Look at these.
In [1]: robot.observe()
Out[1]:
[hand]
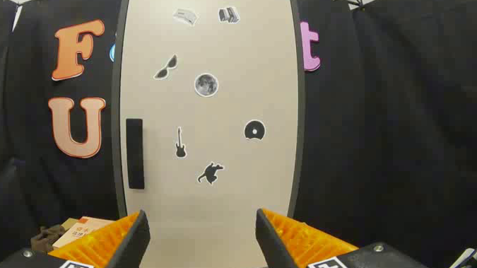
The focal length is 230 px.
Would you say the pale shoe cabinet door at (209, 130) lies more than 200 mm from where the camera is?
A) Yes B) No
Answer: A
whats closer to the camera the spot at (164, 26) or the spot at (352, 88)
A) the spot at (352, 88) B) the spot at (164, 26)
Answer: B
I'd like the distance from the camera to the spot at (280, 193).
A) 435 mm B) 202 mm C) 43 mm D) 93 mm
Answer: A
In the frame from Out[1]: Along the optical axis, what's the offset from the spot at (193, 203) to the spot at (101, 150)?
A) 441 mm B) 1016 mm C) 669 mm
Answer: A
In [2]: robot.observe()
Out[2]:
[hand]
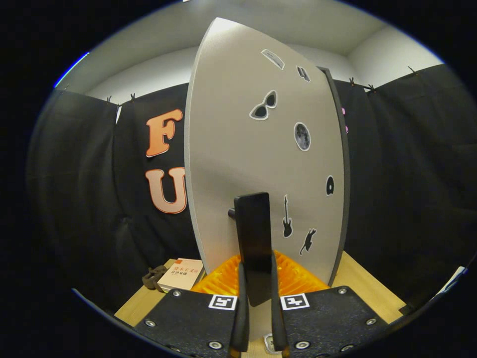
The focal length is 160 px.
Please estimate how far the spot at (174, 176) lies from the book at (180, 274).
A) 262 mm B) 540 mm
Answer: B
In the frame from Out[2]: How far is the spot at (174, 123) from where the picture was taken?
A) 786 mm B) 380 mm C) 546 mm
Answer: A
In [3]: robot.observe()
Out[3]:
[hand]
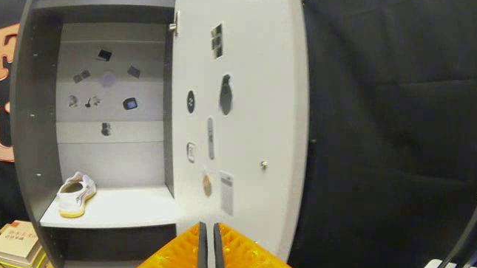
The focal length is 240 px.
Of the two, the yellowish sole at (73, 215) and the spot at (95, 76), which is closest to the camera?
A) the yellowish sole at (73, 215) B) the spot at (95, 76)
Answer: A
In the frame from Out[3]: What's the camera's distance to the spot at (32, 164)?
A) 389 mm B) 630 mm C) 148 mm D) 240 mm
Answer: A
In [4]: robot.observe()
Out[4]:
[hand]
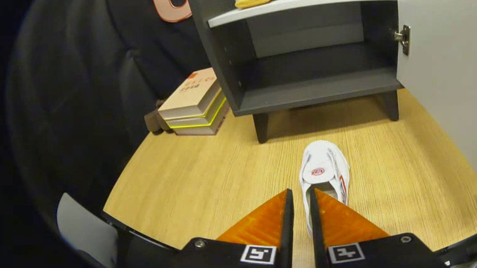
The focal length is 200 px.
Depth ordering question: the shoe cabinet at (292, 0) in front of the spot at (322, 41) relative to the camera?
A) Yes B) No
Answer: A
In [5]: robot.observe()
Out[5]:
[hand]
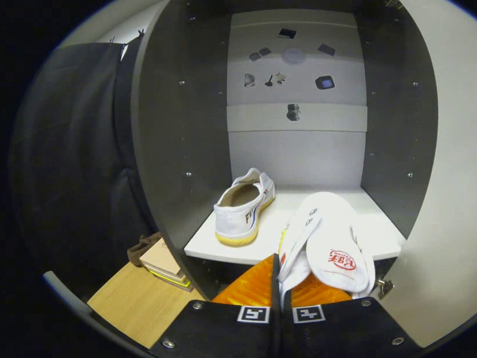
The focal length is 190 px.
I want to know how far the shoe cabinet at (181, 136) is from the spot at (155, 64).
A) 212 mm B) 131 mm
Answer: B
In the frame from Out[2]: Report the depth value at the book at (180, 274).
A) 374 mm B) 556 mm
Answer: B
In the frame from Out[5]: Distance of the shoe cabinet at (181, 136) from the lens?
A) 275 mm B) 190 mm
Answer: A
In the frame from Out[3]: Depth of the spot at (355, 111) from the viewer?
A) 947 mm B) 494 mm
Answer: A
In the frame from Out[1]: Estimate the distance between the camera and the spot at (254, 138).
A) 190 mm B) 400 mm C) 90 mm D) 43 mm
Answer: B
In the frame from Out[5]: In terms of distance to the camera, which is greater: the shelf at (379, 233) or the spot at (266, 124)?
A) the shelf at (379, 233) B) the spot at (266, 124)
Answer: B
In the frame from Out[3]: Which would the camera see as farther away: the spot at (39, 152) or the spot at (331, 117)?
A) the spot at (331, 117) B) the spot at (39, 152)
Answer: A
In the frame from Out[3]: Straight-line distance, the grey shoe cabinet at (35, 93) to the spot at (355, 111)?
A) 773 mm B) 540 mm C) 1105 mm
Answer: C
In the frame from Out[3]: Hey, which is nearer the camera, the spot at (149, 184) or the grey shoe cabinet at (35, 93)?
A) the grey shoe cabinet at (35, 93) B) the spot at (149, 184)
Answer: A
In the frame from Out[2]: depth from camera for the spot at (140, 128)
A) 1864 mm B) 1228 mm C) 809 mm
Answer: C
